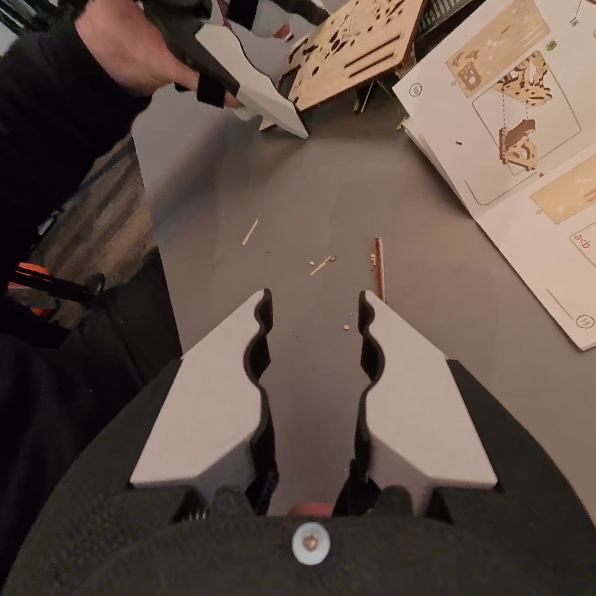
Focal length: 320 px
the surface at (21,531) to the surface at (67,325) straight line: 2495mm
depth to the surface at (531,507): 53mm
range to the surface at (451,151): 179mm
